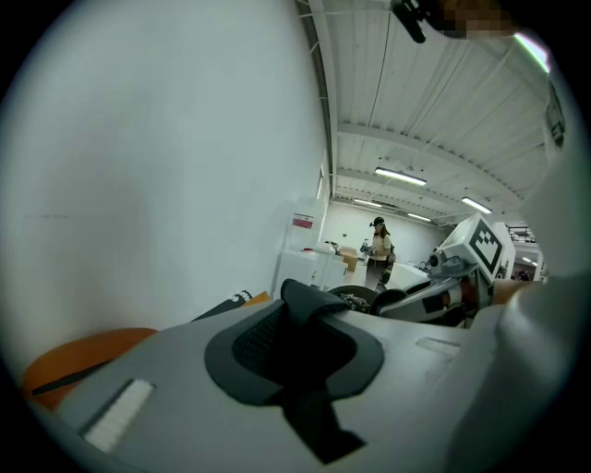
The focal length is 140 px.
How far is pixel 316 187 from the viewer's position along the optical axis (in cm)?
222.1

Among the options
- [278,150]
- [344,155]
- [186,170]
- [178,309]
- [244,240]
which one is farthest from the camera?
[344,155]

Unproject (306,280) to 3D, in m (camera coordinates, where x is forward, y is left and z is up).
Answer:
(1.101, -0.098, -0.373)

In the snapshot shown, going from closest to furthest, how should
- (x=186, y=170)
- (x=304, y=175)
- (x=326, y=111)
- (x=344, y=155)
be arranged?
(x=186, y=170) → (x=304, y=175) → (x=326, y=111) → (x=344, y=155)

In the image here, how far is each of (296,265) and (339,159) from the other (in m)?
3.283

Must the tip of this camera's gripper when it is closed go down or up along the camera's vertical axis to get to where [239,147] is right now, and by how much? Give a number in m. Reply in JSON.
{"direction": "up", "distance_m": 0.406}

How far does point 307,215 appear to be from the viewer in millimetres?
1122

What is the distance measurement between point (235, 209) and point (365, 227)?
526.9 cm

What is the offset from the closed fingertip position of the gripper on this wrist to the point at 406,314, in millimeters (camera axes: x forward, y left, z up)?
(5, -115, -34)

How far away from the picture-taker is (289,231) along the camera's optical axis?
1.223m

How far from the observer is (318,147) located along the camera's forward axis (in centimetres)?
179.6

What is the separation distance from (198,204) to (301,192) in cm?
120.0

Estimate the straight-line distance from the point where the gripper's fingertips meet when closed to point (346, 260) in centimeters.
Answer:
433.3

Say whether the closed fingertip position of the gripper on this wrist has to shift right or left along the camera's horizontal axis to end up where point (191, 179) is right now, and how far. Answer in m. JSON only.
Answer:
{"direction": "left", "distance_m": 0.309}

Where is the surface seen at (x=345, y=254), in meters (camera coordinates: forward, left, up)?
(4.131, -1.600, -0.614)

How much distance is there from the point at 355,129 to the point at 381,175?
2139mm

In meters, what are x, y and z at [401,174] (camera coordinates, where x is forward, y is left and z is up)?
(2.422, -2.301, 1.303)

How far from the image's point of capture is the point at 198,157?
0.338 metres

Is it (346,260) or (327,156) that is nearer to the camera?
(327,156)

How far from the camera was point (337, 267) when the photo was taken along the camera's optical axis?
2.094 meters

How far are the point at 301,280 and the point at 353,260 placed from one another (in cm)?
348.1

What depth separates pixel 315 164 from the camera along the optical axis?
183.4 cm

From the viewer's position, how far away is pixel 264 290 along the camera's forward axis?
104.8cm

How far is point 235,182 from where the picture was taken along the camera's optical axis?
528mm

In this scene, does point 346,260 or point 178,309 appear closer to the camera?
point 178,309

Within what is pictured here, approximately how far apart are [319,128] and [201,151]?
6.173 feet

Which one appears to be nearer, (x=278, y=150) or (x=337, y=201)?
(x=278, y=150)
